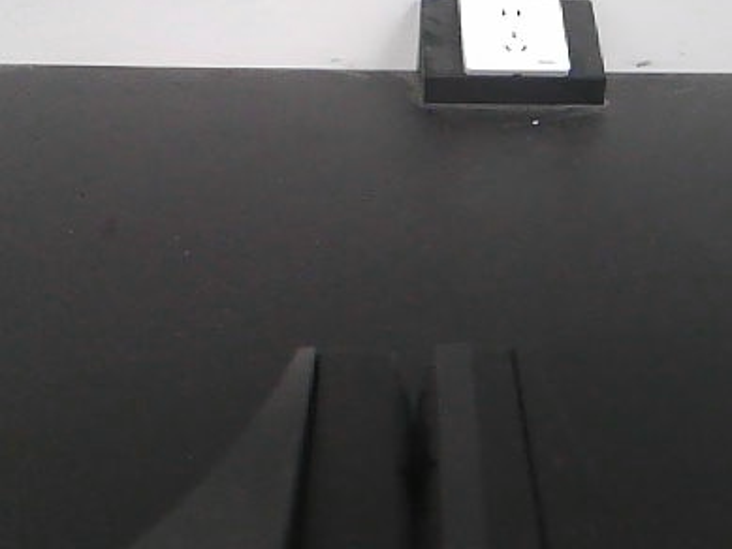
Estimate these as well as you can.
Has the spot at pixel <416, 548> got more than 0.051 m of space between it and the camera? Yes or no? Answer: Yes.
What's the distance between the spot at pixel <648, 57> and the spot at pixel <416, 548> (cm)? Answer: 77.8 cm.
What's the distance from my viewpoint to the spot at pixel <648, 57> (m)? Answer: 0.793 m.
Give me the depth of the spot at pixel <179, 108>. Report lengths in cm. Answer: 69.6 cm.
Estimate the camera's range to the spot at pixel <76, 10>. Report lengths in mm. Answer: 773 mm.
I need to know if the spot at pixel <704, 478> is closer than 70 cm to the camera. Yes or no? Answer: Yes.
